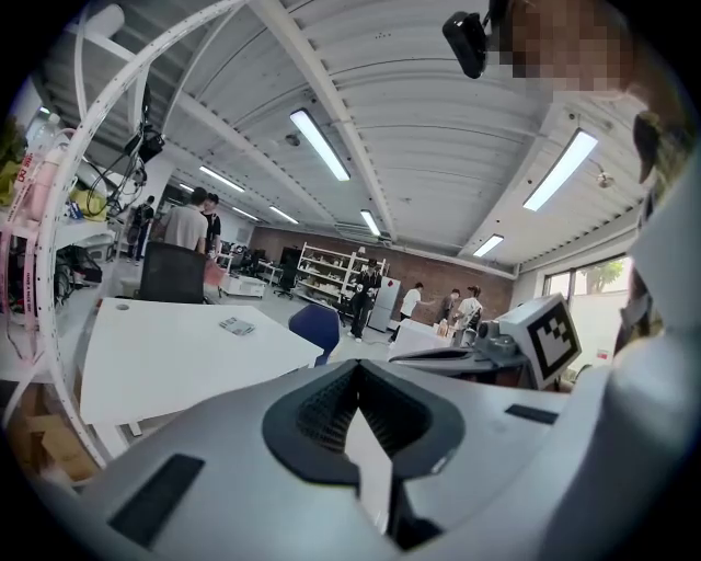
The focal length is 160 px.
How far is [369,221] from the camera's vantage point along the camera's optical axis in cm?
361.1

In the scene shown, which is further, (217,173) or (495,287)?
(495,287)

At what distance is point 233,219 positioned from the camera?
4.957 metres

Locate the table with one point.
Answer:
(153, 356)

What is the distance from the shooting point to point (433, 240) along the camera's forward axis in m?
4.265

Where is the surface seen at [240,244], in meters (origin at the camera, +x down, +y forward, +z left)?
(-1.274, 5.410, 4.206)

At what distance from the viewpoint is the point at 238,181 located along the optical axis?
3.746 metres

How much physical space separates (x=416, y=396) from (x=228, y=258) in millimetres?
5978

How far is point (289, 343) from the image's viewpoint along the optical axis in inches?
27.70

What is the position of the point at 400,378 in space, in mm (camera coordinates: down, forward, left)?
(51, 76, -24)

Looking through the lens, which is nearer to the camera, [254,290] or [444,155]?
[444,155]

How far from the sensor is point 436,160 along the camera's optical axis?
1747 mm

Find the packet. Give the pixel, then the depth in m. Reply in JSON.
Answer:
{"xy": [236, 324], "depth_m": 0.636}

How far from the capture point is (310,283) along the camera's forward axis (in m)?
5.265

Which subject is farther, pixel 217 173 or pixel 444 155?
pixel 217 173

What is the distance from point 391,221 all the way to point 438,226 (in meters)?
1.149

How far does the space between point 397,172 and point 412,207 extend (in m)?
1.034

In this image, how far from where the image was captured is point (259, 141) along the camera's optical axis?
212.2cm

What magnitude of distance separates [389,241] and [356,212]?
140.0cm
